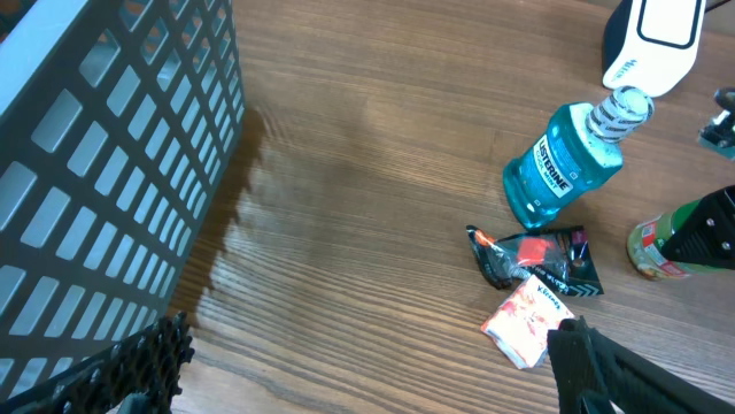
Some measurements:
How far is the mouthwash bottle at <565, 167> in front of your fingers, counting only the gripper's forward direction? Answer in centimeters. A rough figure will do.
about 24 centimeters

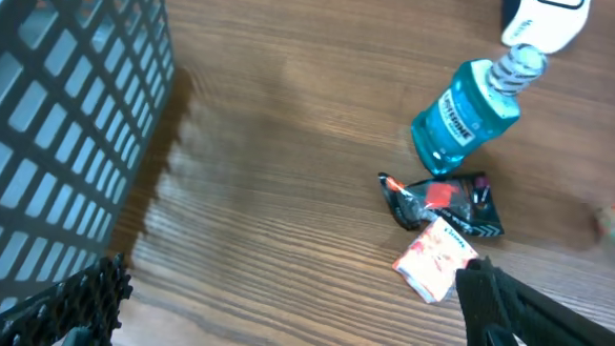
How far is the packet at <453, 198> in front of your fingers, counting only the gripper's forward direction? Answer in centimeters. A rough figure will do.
about 25 centimeters

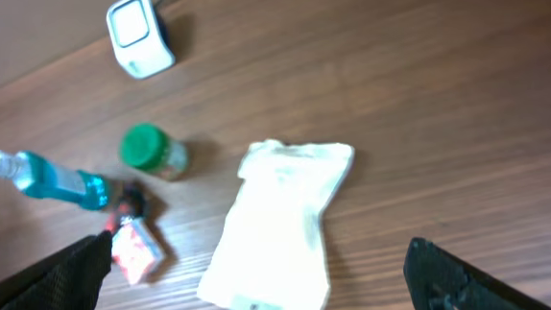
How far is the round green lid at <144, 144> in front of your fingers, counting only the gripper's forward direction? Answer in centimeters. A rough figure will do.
about 31 centimeters

